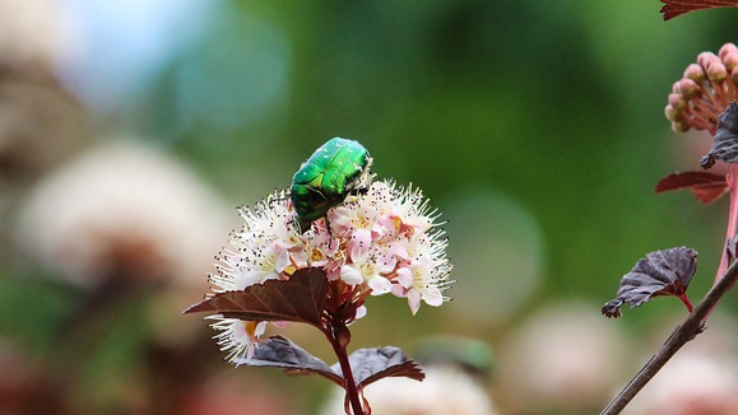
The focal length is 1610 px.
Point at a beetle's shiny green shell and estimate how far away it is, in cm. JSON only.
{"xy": [328, 178], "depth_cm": 26.3}
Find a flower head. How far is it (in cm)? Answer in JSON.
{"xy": [344, 255], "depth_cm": 25.8}
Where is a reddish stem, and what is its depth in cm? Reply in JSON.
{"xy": [352, 391], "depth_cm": 25.8}
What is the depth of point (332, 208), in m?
0.26
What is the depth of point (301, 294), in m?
0.25
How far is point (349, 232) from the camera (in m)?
0.26
